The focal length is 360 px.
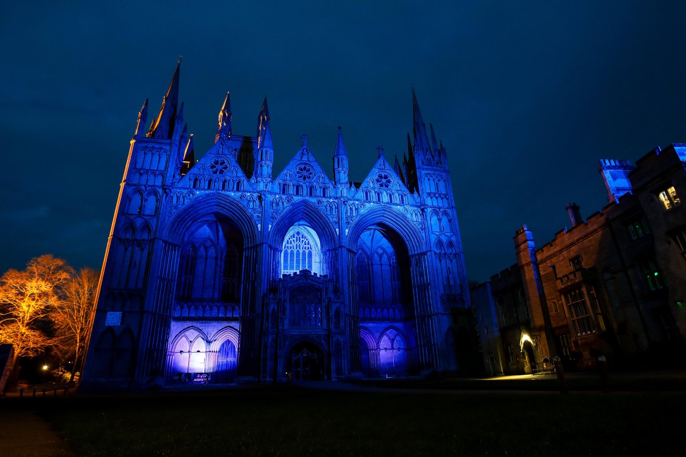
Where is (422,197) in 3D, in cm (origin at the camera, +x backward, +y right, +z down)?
(-3634, 815, -318)

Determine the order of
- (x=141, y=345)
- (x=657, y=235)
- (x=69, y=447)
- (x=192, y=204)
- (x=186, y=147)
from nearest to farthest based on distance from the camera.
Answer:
(x=69, y=447)
(x=657, y=235)
(x=141, y=345)
(x=192, y=204)
(x=186, y=147)

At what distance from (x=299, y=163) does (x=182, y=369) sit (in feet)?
69.5

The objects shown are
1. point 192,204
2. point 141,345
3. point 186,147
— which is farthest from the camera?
point 186,147

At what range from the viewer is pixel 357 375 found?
1093 inches

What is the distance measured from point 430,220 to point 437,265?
467cm

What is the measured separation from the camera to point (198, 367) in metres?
30.4

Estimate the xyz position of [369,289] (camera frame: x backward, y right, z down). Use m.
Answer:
(-37.25, 2.78, 6.43)

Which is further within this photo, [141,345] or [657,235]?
[141,345]

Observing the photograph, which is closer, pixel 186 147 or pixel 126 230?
pixel 126 230

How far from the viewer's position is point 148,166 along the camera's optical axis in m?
31.2

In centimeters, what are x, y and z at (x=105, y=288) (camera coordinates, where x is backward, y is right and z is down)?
(-2653, -1771, 446)

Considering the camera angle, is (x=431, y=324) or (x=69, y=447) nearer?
(x=69, y=447)

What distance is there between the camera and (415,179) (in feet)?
133

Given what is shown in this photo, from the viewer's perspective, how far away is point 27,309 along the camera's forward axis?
26688 mm

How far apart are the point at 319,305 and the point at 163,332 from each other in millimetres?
12108

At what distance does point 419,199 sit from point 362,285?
10.7 meters

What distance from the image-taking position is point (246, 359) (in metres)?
26.8

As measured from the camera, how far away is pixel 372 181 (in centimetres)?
3609

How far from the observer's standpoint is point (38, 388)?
94.0ft

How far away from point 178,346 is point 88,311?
11.0 metres

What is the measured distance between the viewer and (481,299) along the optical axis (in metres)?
27.8

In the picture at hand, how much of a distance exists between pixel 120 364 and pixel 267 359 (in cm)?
1041
